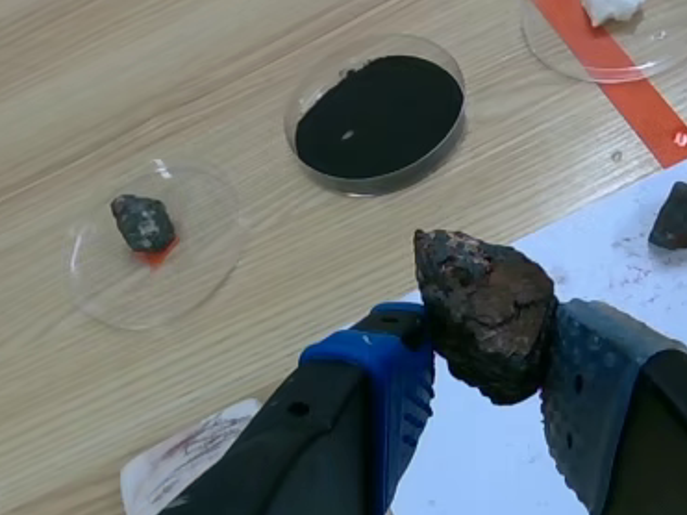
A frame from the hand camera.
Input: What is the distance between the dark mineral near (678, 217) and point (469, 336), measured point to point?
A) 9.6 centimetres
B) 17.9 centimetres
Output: B)
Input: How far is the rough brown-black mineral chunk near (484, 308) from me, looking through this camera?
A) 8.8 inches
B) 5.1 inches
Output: B)
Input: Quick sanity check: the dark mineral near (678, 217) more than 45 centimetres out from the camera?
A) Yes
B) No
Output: B)
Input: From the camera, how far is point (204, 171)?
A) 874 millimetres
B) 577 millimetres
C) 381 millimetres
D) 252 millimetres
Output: C)
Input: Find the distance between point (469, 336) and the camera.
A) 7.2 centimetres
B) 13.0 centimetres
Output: B)
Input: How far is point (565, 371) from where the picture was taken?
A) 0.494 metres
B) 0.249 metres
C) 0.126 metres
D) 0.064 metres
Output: C)
